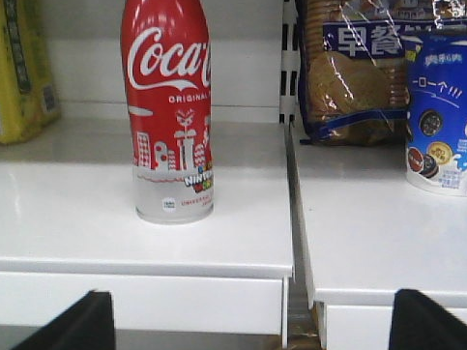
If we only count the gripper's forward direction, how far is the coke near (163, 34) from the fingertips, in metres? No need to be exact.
0.18 metres.

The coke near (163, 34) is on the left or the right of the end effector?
Left.

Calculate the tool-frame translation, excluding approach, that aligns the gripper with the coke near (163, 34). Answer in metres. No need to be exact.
Left 0.05 metres / up 0.07 metres.

